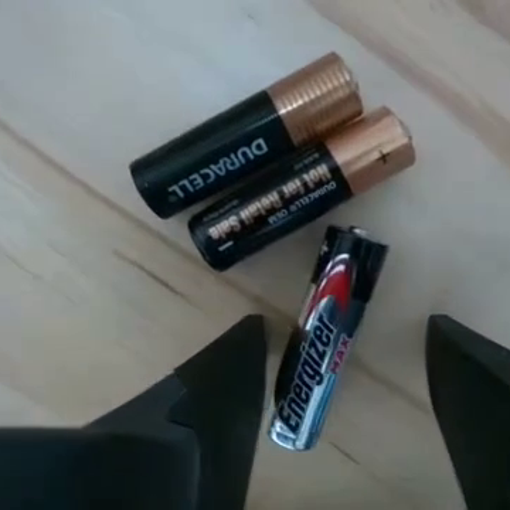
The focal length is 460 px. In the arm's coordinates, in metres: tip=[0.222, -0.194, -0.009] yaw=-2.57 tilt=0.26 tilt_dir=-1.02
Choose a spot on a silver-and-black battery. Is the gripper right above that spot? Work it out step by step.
Silver-and-black battery: pixel (322, 347)
Where the gripper would land: (345, 334)
Error right in the image ≈ -0.006 m
Error up in the image ≈ 0.002 m
Image right, in the arm's axes = (cos(yaw), sin(yaw)) = (cos(-2.57), sin(-2.57)) = (-0.841, -0.541)
Image up, in the arm's axes = (-sin(yaw), cos(yaw)) = (0.541, -0.841)
Move = error right × image right + error up × image up = -0.006 × (-0.841, -0.541) + 0.002 × (0.541, -0.841) = (0.006, 0.002) m
Goal = tip + move = (0.222, -0.194) + (0.006, 0.002) = (0.228, -0.192) m
Distance to move = √(0.006² + 0.002²) = 0.006 m
Lined up (within 0.02 m)? 0.006 < 0.02, so yes
